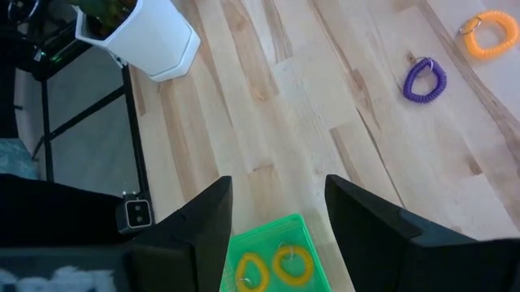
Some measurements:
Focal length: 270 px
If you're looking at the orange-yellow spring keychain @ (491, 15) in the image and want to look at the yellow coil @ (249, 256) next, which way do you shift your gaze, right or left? left
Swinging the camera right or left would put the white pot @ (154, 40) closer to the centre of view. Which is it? left
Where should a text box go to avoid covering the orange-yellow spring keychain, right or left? left
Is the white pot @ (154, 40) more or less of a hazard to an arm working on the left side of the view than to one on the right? more
